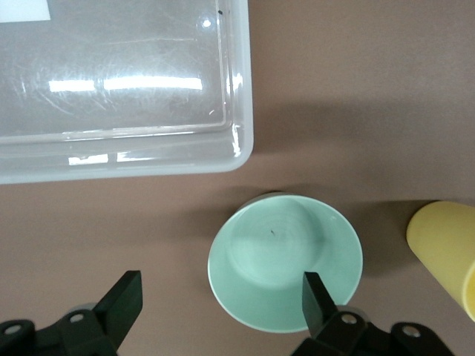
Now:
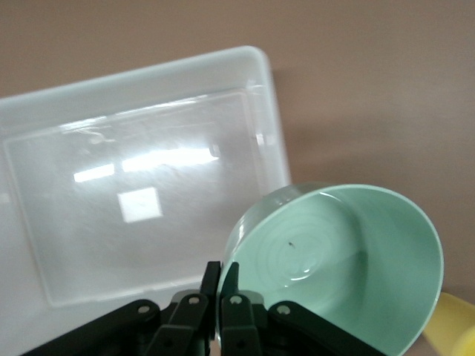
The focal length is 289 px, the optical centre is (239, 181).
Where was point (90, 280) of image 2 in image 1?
out of view
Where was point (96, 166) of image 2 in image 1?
out of view
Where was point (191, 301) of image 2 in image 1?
on the gripper
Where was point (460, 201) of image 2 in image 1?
out of view
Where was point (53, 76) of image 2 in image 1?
out of view
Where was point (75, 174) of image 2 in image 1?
out of view
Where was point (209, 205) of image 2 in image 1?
[128, 13]
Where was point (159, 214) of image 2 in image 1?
[47, 17]
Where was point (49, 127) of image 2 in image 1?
out of view
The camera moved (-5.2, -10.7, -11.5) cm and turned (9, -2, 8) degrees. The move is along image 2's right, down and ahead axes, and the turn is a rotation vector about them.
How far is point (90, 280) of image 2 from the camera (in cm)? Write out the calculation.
Match in image 1: out of view, so can't triangulate
Estimated depth ≈ 35.4 cm
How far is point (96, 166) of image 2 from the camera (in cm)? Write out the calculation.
Match in image 1: out of view, so can't triangulate
Estimated depth ≈ 33.9 cm
